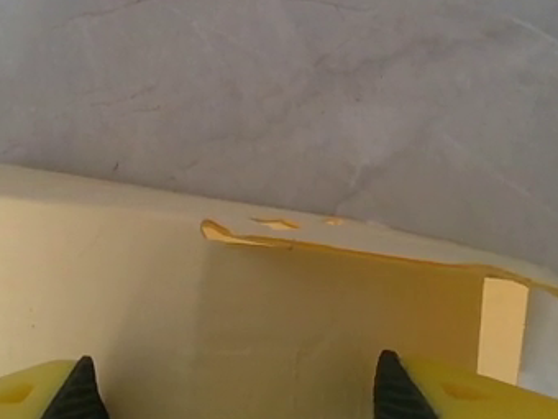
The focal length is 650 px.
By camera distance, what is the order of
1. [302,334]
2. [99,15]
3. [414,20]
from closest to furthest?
1. [302,334]
2. [414,20]
3. [99,15]

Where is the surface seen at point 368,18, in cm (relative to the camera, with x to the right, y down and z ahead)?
(2.5, -5.3, 17.8)

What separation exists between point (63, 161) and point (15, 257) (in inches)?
5.14

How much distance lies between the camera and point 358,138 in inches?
7.25

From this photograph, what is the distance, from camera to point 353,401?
0.10m

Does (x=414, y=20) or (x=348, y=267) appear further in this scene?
(x=414, y=20)

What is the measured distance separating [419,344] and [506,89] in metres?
0.08

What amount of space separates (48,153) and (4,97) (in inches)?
1.22

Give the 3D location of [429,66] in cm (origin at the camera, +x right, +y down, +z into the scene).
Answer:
(4.0, -3.8, 17.4)

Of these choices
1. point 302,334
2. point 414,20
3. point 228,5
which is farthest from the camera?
point 228,5

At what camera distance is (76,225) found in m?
0.10

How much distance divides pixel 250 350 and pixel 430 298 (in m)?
0.04

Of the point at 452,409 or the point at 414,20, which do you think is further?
the point at 414,20

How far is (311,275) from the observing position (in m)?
0.10

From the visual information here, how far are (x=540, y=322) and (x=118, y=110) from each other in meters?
0.14

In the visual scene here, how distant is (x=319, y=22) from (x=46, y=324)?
0.12 m

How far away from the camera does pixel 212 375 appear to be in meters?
0.09

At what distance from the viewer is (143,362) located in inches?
3.78

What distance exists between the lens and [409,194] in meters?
0.18

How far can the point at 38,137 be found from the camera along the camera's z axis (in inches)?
9.18

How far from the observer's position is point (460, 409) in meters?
0.08

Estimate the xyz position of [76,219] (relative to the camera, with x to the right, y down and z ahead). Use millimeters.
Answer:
(-32, 2, 101)
